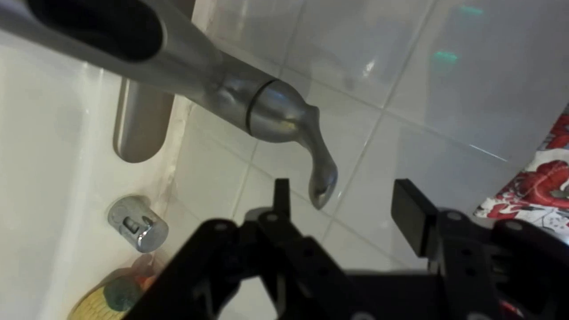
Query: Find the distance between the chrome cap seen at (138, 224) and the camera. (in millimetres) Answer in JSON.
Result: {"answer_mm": 376}
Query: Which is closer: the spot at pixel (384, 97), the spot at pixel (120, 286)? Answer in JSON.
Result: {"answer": "spot at pixel (384, 97)"}
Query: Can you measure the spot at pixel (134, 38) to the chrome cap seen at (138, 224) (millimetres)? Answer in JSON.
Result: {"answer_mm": 311}
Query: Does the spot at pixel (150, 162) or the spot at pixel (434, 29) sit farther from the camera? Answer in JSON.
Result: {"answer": "spot at pixel (150, 162)"}
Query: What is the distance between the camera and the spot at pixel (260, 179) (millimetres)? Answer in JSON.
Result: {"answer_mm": 365}
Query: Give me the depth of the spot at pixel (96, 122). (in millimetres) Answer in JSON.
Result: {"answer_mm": 342}
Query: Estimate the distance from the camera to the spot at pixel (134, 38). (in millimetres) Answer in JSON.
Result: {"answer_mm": 111}
